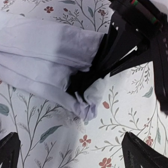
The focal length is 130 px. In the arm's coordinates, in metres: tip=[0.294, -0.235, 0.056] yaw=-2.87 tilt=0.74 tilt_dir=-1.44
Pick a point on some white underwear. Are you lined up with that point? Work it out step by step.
White underwear: at (38, 60)
Spot straight below the gripper: (65, 131)
Offset right in the picture: about -0.035 m
Offset up in the picture: about 0.087 m
Picture right, in the arm's axes = (cos(yaw), sin(yaw)) = (cos(-2.87), sin(-2.87)) = (-0.963, -0.268)
Picture up, in the arm's axes = (-sin(yaw), cos(yaw)) = (0.268, -0.963)
Move = offset right * picture right + offset up * picture up = -0.035 * (-0.963, -0.268) + 0.087 * (0.268, -0.963) = (0.057, -0.074) m
Target = tip + move = (0.294, -0.235) + (0.057, -0.074) = (0.351, -0.309) m
Length of the move = sqrt(0.057^2 + (-0.074)^2) = 0.093 m
Lined up (within 0.02 m)? 0.093 >= 0.02, so no
